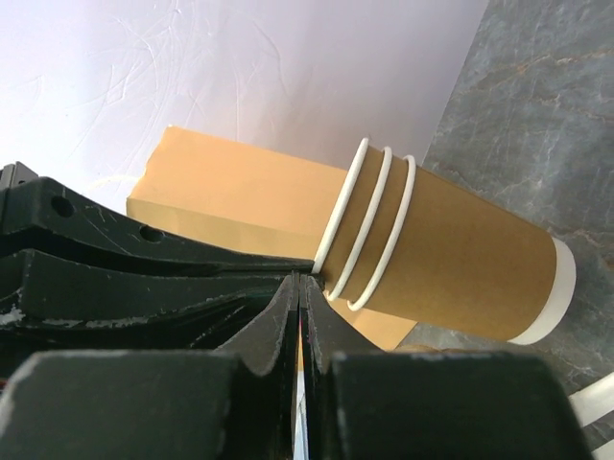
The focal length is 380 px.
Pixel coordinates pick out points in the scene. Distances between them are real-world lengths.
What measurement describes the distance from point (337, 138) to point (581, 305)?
0.348 m

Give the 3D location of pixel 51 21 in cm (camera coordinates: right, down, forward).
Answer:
(-28.1, -23.2, 41.1)

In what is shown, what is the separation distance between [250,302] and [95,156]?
0.423 m

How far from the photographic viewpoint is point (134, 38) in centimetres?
42.3

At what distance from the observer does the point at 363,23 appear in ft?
1.410

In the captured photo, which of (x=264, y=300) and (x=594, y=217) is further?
(x=594, y=217)

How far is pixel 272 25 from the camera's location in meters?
0.426

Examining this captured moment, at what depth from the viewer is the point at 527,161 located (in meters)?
0.266

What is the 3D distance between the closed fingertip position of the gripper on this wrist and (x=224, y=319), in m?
0.039

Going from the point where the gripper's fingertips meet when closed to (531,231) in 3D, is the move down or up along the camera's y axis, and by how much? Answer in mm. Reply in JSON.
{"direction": "up", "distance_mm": 20}

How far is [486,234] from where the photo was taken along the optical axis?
0.172 metres

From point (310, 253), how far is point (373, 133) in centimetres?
25.2

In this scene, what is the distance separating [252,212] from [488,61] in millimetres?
256

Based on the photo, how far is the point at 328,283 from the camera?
178 millimetres

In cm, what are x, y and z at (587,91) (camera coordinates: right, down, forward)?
(17.4, -8.6, 22.8)

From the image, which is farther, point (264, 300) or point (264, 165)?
point (264, 165)

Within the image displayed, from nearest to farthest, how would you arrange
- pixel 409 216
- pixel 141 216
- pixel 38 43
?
1. pixel 409 216
2. pixel 141 216
3. pixel 38 43

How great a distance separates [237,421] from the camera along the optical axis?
3.6cm

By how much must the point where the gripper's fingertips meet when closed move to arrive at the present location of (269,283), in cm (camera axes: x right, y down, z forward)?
(-1.4, 0.2, 1.4)

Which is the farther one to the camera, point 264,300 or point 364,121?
point 364,121

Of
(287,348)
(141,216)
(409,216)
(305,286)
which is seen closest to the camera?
(287,348)

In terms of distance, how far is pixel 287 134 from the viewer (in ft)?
1.589

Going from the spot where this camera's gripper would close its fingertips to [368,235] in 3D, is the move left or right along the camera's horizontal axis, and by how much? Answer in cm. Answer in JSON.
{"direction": "right", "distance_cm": 2.9}

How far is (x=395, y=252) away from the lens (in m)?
0.164

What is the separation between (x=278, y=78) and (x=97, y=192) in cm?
28.6

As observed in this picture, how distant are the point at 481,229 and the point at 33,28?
50.5 cm

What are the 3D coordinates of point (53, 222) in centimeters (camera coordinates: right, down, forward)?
(-7.9, -0.3, 11.7)
